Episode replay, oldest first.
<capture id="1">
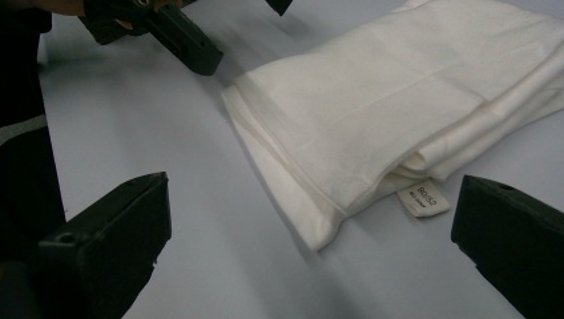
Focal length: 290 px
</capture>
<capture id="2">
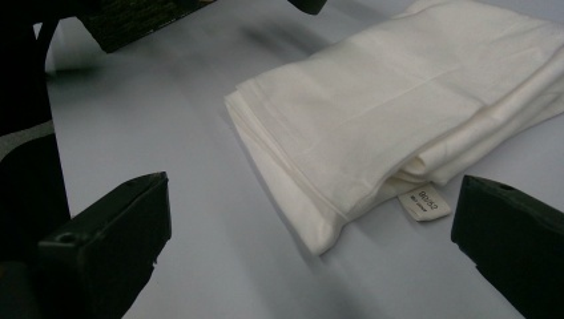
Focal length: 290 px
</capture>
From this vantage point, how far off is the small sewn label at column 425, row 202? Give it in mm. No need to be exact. 163
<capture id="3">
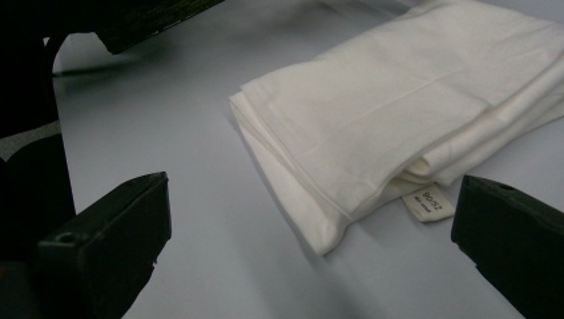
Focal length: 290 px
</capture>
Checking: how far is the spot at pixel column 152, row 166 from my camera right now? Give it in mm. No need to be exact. 224
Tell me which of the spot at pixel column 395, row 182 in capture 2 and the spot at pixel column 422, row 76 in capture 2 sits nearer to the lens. spot at pixel column 395, row 182 in capture 2
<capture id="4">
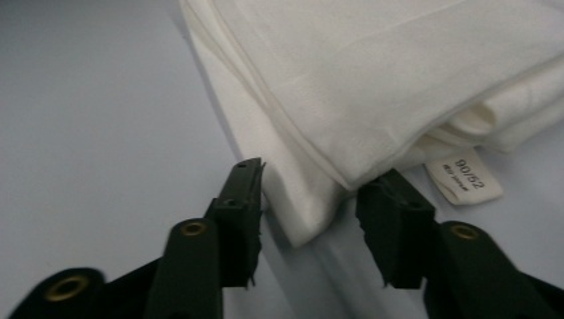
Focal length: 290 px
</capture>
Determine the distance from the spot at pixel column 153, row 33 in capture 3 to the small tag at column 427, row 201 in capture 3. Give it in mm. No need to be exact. 340
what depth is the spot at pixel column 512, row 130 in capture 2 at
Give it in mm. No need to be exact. 167
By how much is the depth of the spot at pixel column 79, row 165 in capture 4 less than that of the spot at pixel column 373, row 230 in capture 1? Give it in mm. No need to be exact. 35
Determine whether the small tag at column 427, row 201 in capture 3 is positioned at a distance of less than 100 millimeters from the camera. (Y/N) N.
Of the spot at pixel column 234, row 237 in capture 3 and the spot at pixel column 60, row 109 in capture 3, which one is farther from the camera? spot at pixel column 60, row 109 in capture 3
